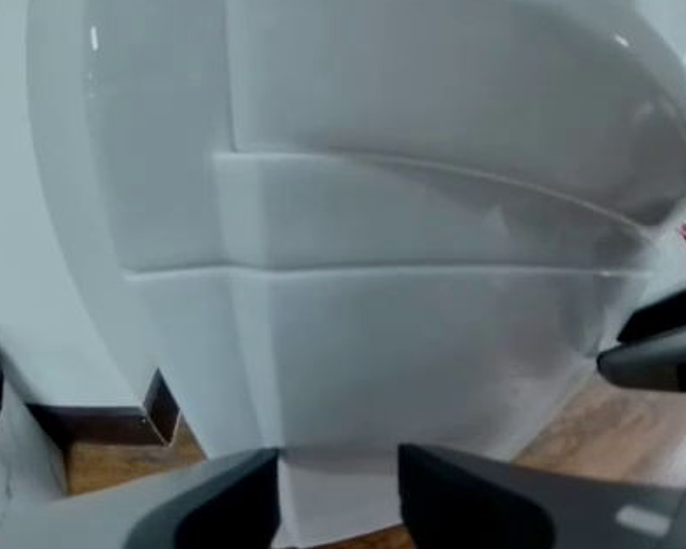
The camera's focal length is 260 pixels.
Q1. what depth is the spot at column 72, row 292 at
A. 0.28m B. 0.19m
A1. B

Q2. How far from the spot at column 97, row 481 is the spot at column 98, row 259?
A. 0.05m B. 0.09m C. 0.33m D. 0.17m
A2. C

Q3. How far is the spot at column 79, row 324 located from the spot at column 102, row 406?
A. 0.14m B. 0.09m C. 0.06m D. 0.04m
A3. A

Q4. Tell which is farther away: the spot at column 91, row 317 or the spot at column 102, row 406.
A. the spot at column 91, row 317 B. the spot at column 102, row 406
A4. B

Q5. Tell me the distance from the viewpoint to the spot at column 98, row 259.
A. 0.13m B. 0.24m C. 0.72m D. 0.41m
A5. B

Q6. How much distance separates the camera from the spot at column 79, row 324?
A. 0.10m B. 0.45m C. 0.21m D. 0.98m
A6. C

